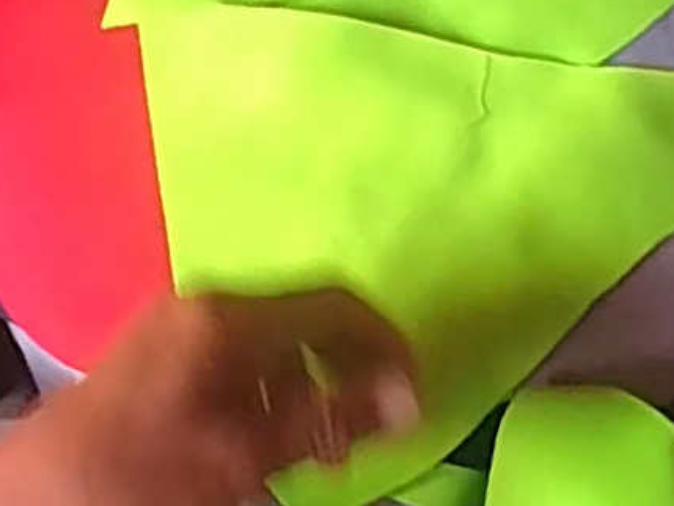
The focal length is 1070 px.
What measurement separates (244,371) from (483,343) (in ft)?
0.404

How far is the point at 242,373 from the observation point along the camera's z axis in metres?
0.284

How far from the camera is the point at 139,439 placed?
0.882ft

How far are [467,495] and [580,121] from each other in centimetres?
14.3

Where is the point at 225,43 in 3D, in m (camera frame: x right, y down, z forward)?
(-0.043, -0.080, 0.405)

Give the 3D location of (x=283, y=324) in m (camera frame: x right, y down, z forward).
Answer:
(-0.016, 0.020, 0.302)

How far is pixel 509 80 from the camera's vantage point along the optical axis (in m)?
0.400

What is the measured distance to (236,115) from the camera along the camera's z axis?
39.9 centimetres

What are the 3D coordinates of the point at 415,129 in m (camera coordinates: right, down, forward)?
(0.028, -0.046, 0.397)

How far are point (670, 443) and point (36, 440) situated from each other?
0.658 feet

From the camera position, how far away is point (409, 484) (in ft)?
1.289

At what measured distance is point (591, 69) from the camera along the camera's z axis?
402 mm

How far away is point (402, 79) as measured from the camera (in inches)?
15.76

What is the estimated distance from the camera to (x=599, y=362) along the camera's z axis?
389mm

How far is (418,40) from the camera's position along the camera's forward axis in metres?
0.402

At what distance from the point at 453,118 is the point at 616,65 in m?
0.064
